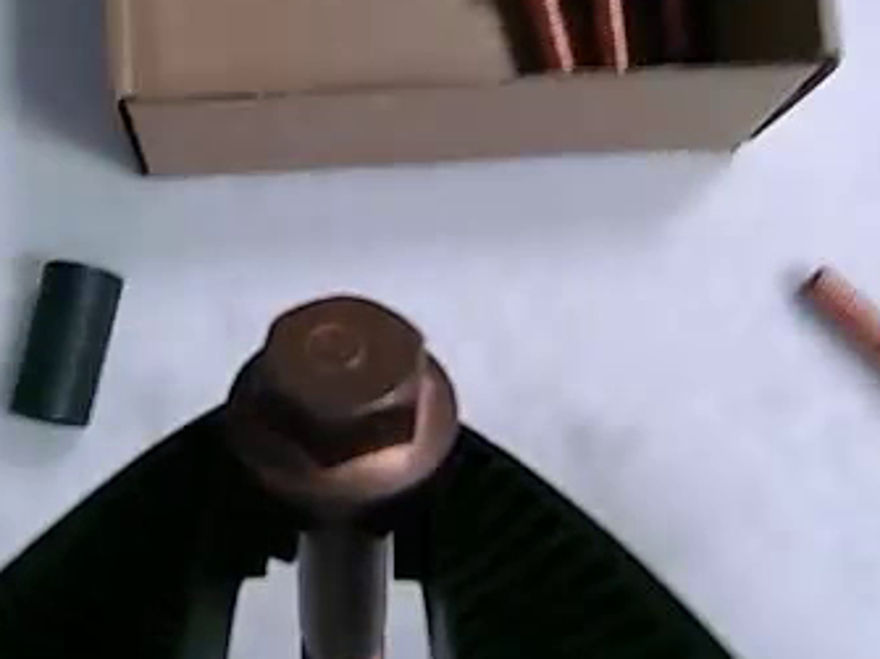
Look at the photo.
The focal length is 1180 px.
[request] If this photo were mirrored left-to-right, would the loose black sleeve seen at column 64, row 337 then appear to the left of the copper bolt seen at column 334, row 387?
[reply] No.
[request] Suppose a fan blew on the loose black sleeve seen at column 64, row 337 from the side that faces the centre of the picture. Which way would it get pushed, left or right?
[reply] Left.
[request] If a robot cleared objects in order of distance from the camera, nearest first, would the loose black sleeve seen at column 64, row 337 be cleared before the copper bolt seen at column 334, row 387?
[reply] No.
